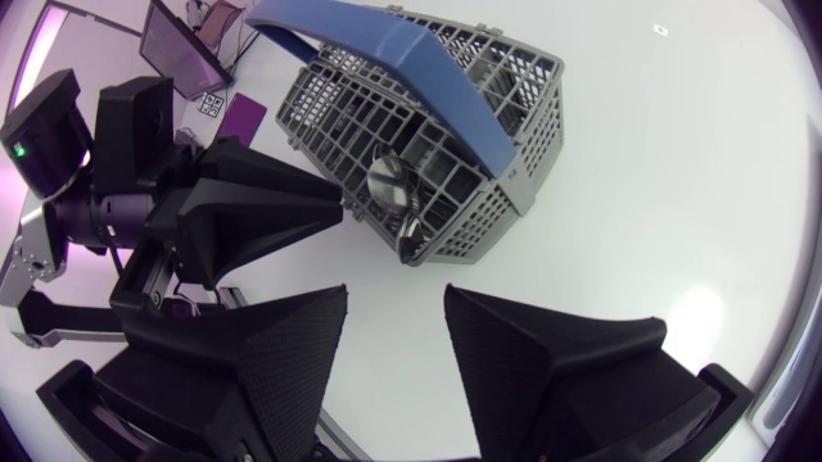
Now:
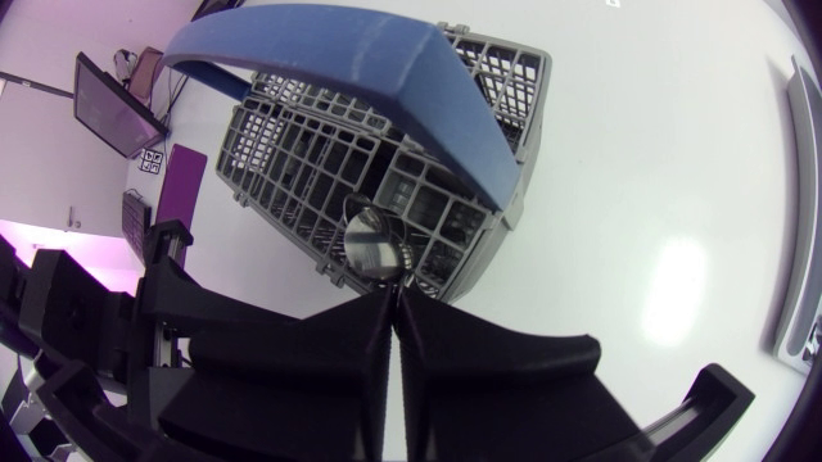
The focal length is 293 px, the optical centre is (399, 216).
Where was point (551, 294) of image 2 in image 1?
[547, 285]
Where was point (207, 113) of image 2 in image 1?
[272, 69]
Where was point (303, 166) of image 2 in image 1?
[351, 123]
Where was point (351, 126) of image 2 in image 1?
[394, 97]
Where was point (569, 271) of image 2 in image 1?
[567, 267]
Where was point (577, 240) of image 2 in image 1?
[580, 240]
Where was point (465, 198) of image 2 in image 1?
[469, 164]
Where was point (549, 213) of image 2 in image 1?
[559, 210]
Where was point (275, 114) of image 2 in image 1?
[335, 79]
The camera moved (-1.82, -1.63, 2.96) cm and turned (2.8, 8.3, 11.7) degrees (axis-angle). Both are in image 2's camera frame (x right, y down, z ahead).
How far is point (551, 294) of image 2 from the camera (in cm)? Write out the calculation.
Match in image 1: (547, 285)
Lens distortion: too large to triangulate
Depth by eye ≈ 20.3 cm
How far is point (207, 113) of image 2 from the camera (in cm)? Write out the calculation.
Match in image 1: (272, 69)
Lens distortion: too large to triangulate
Depth by eye ≈ 48.5 cm
